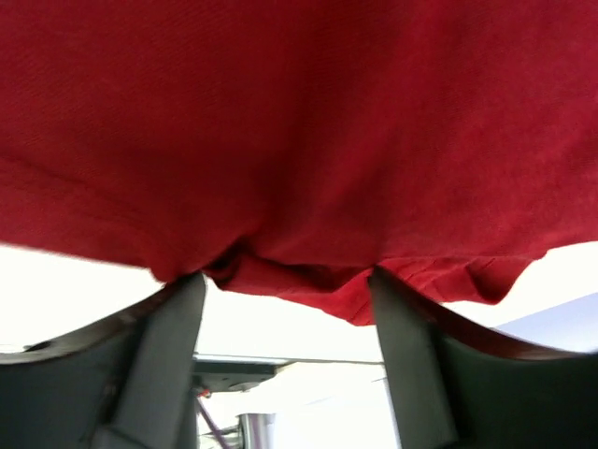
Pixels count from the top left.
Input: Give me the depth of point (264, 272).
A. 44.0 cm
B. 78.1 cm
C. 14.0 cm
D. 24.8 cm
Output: C. 14.0 cm
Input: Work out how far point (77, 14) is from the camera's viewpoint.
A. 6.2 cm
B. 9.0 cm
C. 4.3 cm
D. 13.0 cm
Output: A. 6.2 cm
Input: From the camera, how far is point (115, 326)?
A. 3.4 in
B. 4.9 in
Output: A. 3.4 in
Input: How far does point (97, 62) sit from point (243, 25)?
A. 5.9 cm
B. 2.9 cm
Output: B. 2.9 cm
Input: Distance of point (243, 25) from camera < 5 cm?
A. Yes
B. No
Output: B. No
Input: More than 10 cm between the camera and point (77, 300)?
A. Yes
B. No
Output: A. Yes
